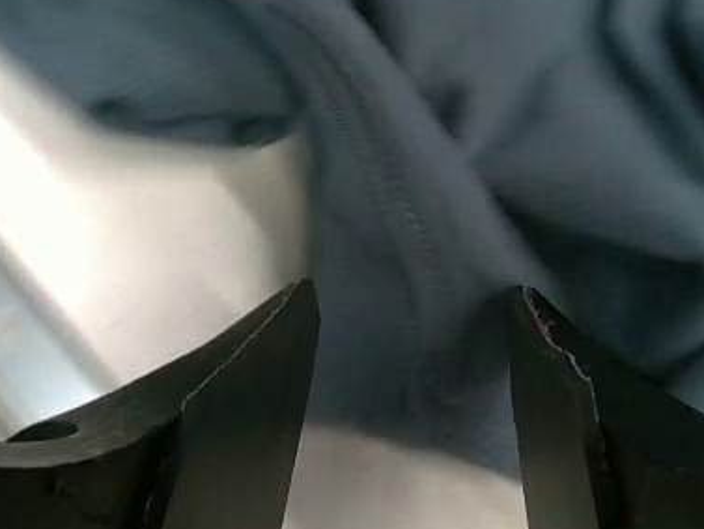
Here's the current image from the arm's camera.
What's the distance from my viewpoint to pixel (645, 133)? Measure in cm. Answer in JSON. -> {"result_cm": 14.0}
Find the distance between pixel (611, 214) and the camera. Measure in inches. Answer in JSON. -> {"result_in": 5.4}
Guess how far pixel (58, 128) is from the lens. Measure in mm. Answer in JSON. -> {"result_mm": 188}
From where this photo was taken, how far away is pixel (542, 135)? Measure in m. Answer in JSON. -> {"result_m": 0.144}
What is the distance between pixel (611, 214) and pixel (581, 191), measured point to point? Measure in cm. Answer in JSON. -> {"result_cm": 0.8}
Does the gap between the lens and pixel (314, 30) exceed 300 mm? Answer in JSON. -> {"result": false}
